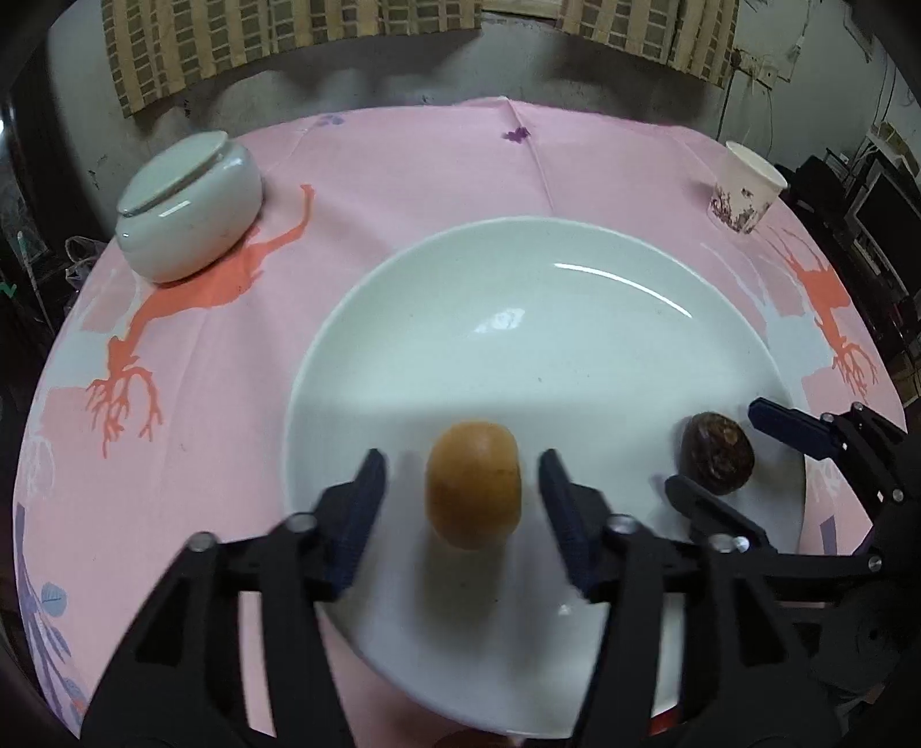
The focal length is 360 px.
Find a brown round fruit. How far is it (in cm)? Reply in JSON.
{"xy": [471, 471], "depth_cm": 10.5}
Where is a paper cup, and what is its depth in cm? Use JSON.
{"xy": [737, 185], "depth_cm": 21.9}
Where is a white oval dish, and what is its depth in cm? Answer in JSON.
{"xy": [193, 198], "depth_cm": 17.4}
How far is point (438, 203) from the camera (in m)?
0.241
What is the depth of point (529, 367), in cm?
17.6
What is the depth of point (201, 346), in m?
0.179
